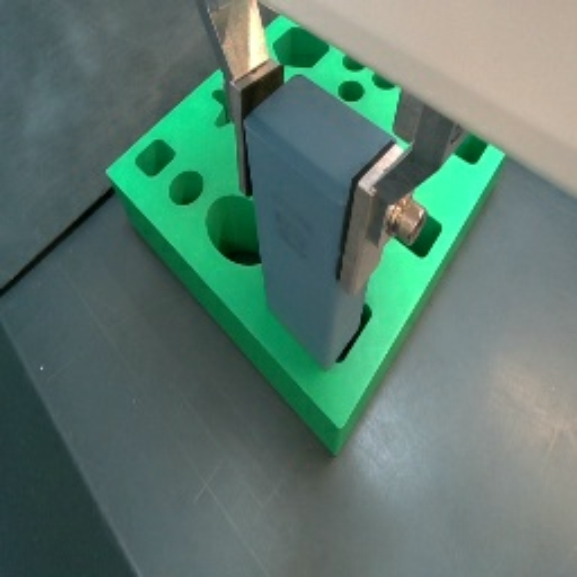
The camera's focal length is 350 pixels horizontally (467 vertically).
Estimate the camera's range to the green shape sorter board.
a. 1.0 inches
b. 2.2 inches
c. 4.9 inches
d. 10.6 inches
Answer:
d
